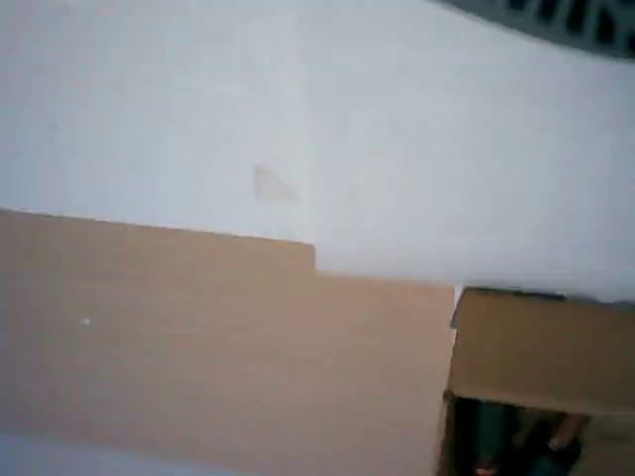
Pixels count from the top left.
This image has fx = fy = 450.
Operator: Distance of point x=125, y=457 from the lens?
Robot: Looks like 226mm.
